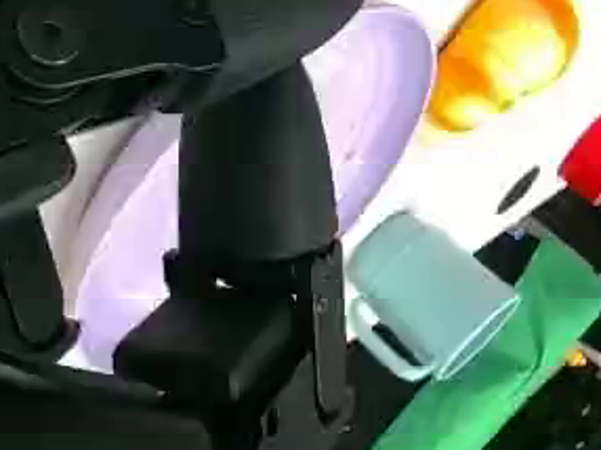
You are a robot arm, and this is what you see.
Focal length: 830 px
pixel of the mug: column 440, row 293
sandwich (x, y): no sandwich in view
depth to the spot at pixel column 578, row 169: 33 inches
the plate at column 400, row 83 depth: 15 inches
